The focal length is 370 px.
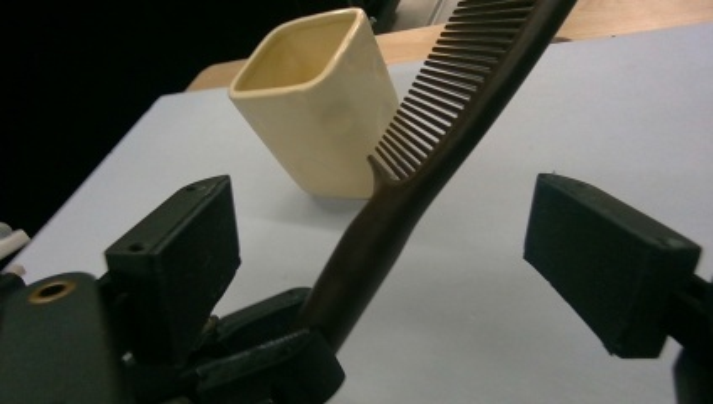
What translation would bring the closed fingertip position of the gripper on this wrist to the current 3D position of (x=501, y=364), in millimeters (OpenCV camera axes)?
(65, 76, 71)

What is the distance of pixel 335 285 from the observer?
4.41 inches

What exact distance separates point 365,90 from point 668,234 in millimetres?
188

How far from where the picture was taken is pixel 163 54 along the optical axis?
1193 millimetres

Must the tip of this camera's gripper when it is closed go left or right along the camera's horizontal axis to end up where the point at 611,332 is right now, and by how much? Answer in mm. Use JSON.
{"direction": "right", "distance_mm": 42}

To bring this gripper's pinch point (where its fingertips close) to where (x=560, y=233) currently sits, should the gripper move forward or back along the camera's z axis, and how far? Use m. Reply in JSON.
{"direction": "back", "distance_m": 0.027}

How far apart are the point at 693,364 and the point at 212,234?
96mm

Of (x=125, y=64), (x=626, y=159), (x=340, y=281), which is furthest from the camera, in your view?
(x=125, y=64)

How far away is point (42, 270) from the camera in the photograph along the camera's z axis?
0.40 metres

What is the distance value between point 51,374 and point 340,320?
0.251ft

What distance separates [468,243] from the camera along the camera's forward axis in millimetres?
231

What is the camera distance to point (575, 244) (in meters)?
0.08

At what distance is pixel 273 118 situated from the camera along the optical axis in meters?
0.23

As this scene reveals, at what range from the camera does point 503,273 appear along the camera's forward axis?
0.21 metres

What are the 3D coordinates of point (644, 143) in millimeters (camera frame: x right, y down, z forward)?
(179, -36, 225)

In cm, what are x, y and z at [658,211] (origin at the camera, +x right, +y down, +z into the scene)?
(16.5, 0.5, 19.8)

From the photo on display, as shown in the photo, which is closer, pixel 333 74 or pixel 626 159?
pixel 333 74

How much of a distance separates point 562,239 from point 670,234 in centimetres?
2.3

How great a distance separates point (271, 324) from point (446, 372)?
0.11 m

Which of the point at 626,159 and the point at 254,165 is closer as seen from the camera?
the point at 626,159

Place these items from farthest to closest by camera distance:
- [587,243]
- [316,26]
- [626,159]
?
[316,26], [626,159], [587,243]

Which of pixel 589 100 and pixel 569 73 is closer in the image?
pixel 589 100

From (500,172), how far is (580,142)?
0.06 m

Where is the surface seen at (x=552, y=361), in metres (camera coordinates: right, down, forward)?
(0.095, 0.077, 0.176)

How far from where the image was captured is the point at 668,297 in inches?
2.51

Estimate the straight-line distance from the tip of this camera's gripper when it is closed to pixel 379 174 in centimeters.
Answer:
1.7

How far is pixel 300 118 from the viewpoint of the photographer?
218mm
